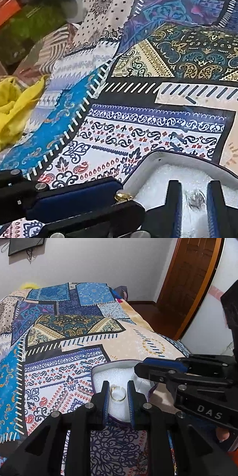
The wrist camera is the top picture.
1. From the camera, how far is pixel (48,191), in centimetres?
About 13.1 cm.
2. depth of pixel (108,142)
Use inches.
About 10.2 in.
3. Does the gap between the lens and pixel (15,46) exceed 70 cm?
Yep.
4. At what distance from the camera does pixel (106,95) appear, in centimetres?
About 30.3 cm.
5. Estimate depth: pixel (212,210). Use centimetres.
About 8.8 cm.
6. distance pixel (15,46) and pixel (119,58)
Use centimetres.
About 147.6 cm.
